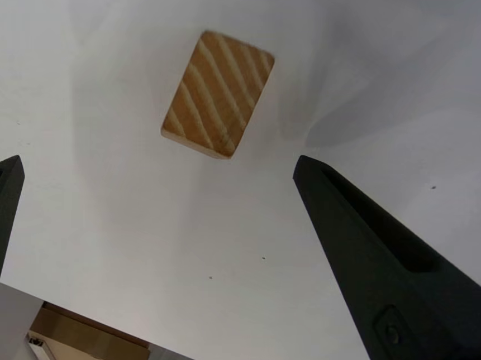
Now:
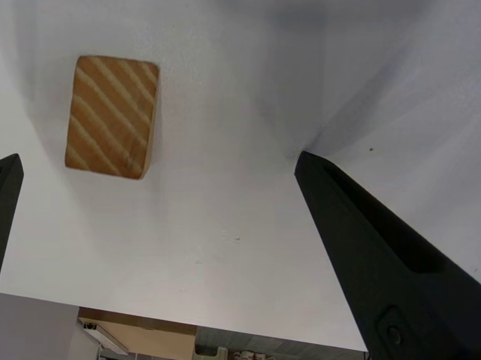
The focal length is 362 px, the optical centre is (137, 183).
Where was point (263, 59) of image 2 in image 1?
[373, 75]
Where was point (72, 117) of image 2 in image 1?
[182, 84]
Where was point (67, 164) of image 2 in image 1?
[165, 126]
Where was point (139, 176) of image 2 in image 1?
[230, 154]
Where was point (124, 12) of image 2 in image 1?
[267, 0]
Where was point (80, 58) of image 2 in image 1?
[205, 32]
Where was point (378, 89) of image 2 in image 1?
[464, 127]
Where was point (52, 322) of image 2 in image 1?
[5, 324]
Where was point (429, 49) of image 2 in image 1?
out of view
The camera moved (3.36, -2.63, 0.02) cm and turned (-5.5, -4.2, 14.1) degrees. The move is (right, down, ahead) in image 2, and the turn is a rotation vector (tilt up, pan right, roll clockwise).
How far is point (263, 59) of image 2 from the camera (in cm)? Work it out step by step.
Same point in image 1: (373, 75)
Lens distortion: small
Without the rotation = (373, 75) rotated by (5.5, 4.2, -14.1) degrees = (382, -34)
Disparity in x = 382 - 263 = 119 px
Pixels from centre = 382 - 137 = 245 px
Depth = (focal length · move right - pixels from centre · move ahead) / disparity = (362 · 3.36 - 245 · 0.02) / 119 = (1216.32 - 4.9) / 119 = 1211.42 / 119 = 10.2 cm
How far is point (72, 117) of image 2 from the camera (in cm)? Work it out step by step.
Same point in image 1: (182, 84)
Lens distortion: small
Without the rotation = (182, 84) rotated by (5.5, 4.2, -14.1) degrees = (180, 33)
Disparity in x = 180 - 72 = 108 px
Pixels from centre = 180 - 137 = 43 px
Depth = (focal length · move right - pixels from centre · move ahead) / disparity = (362 · 3.36 - 43 · 0.02) / 108 = (1216.32 - 0.86) / 108 = 1215.46 / 108 = 11.3 cm
